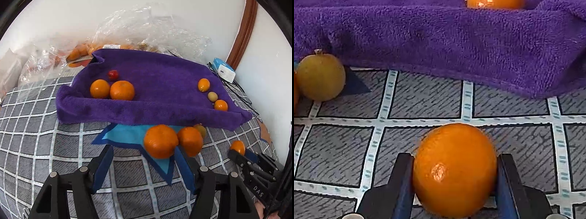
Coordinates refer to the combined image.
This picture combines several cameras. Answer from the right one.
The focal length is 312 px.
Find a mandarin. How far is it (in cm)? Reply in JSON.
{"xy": [455, 169], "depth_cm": 10.0}
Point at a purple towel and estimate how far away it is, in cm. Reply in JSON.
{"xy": [397, 32], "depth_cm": 15.5}
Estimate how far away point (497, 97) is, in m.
0.155
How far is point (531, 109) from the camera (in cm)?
14.8
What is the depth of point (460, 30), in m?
0.147
